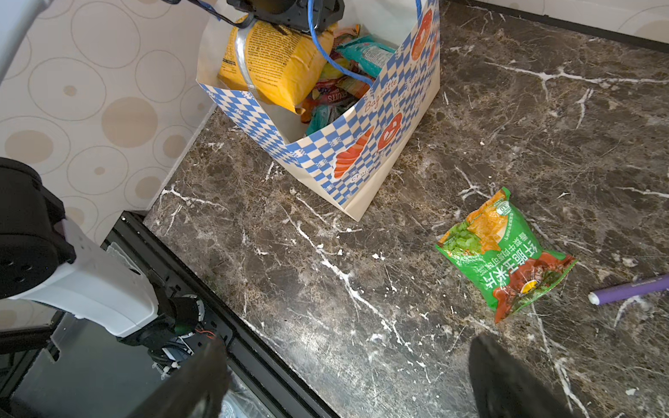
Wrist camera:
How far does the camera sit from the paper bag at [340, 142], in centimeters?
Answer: Estimated at 28 cm.
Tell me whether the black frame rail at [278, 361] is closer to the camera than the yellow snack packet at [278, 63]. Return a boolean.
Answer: false
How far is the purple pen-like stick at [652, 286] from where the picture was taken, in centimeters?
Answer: Its depth is about 35 cm.
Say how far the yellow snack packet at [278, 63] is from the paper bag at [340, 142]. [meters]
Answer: I'd say 0.10 m.
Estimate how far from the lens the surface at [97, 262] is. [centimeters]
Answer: About 36 cm from the camera.
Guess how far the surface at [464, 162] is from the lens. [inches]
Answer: It's about 19 in away.
